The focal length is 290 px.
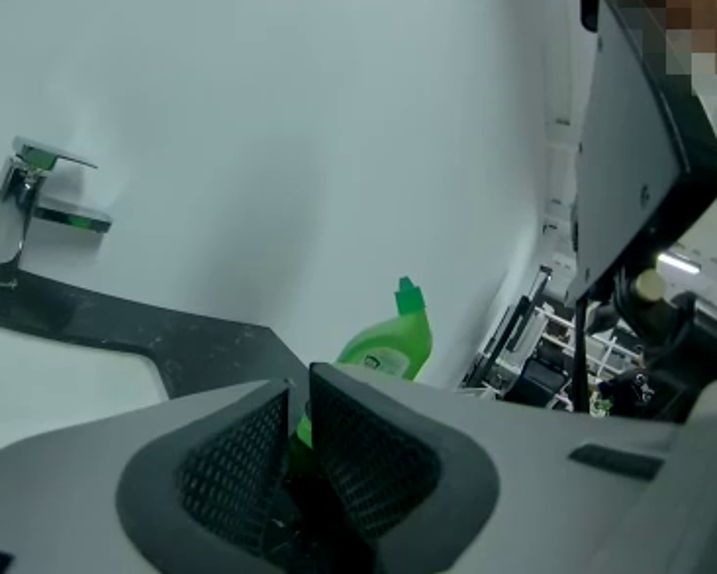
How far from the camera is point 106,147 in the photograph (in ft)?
0.842

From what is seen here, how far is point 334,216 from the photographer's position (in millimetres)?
634

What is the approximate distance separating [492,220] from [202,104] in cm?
162.8

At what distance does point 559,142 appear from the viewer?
6.877ft

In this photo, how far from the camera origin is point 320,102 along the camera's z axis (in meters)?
0.467

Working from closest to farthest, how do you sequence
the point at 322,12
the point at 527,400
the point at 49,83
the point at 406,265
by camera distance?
1. the point at 49,83
2. the point at 322,12
3. the point at 406,265
4. the point at 527,400

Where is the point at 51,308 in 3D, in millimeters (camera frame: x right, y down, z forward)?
(-350, 46, 239)

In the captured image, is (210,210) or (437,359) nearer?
(210,210)

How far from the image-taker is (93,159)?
0.822ft

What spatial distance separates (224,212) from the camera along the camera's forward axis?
43.3cm

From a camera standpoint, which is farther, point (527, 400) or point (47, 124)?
point (527, 400)

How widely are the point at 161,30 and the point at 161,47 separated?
24 millimetres

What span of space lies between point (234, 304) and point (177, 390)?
264mm

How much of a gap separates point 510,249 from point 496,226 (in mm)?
759

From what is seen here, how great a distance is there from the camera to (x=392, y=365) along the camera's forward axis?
0.332m

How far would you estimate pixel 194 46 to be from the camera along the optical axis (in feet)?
0.878

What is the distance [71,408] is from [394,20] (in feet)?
2.768

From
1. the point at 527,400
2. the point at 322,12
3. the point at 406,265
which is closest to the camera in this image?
the point at 322,12

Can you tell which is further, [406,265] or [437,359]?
[437,359]

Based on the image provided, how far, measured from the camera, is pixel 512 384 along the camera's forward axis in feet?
10.328

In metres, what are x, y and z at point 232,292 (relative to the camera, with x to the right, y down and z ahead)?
(-0.233, 0.017, 0.522)

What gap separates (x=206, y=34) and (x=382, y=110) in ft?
1.391

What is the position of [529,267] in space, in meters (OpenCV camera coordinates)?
(2.317, -0.192, 3.875)
